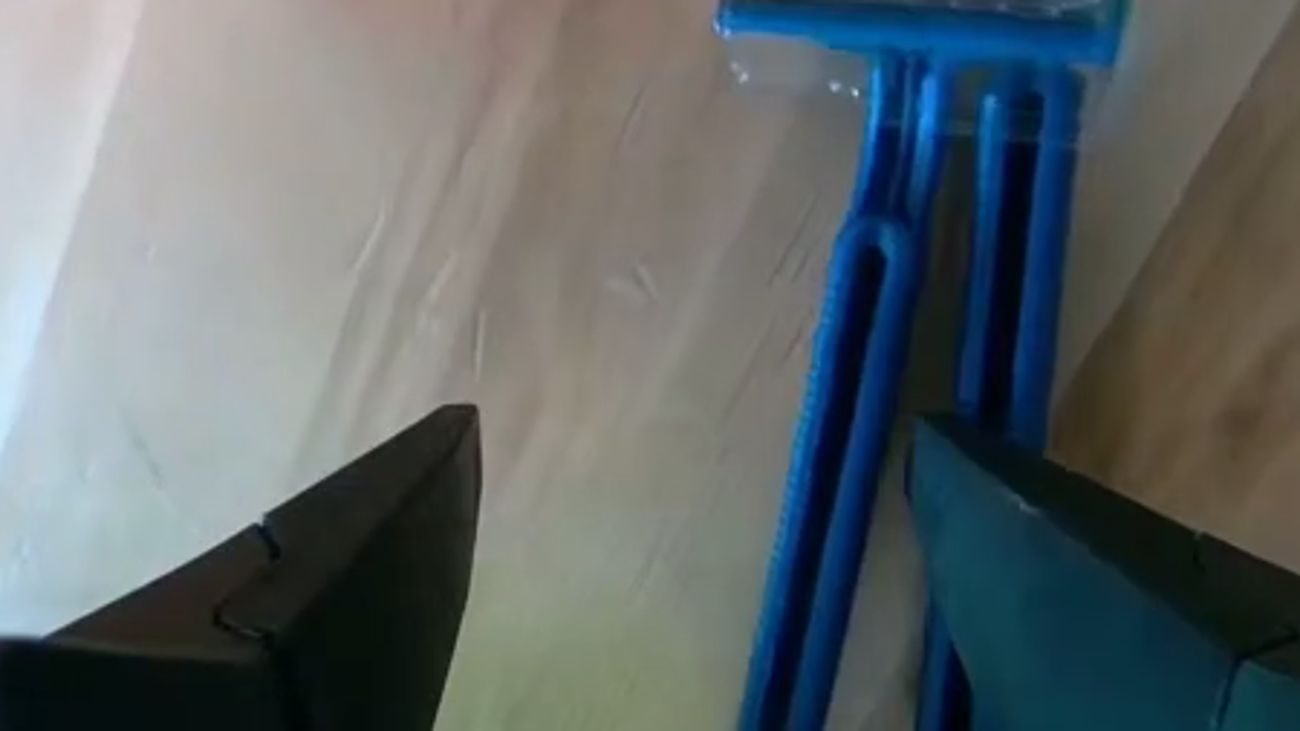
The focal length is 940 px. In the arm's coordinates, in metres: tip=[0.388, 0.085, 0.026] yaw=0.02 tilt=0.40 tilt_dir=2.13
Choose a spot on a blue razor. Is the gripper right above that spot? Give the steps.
Blue razor: at (885, 325)
Spot straight below the gripper: (707, 453)
Offset right in the image ≈ 0.021 m
Offset up in the image ≈ 0.017 m
Image right, in the arm's axes = (cos(yaw), sin(yaw)) = (cos(0.02), sin(0.02)) = (1.000, 0.020)
Image up, in the arm's axes = (-sin(yaw), cos(yaw)) = (-0.020, 1.000)
Move = offset right × image right + offset up × image up = 0.021 × (1.000, 0.020) + 0.017 × (-0.020, 1.000) = (0.021, 0.017) m
Target = tip + move = (0.388, 0.085) + (0.021, 0.017) = (0.409, 0.102) m
Length of the move = √(0.021² + 0.017²) = 0.027 m
Lined up (within 0.02 m)? 0.027 ≥ 0.02, so no
